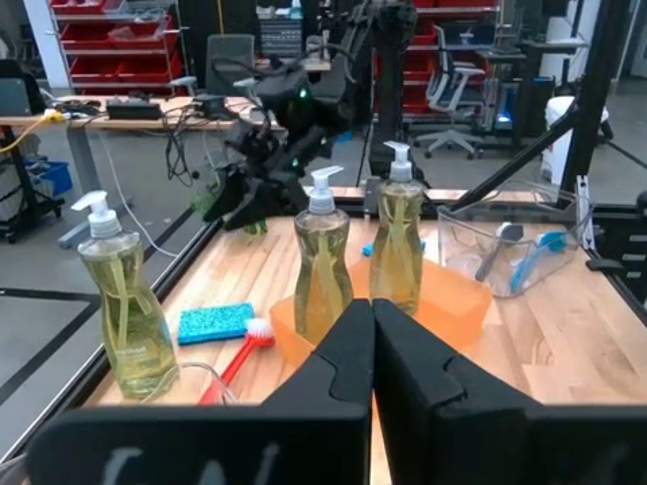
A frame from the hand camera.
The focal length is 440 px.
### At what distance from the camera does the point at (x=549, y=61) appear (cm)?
It's roughly 356.7 cm from the lens.

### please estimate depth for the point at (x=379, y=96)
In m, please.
Close to 0.800 m.

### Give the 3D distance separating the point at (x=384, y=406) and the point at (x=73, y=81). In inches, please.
Just about 221.2 in.

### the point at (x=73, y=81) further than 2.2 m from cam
Yes.

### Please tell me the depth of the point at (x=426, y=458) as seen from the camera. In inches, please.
The point at (x=426, y=458) sits about 2.5 in away.

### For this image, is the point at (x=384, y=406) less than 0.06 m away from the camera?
No.

